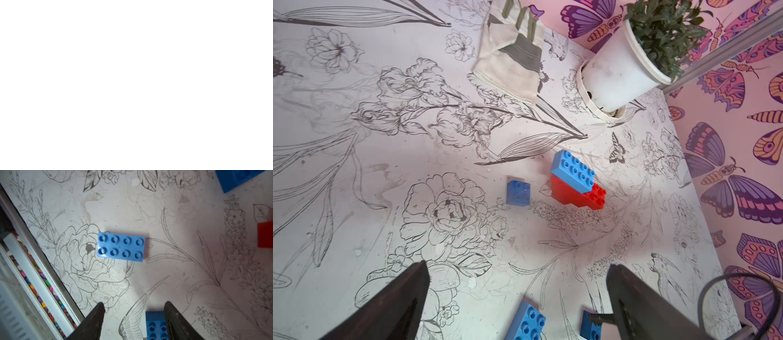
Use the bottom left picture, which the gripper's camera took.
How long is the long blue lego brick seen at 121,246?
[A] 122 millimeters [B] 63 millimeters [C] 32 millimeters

B

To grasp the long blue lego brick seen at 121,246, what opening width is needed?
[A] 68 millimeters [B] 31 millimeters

B

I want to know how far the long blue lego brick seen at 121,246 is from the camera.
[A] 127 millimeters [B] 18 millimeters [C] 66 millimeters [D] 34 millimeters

A

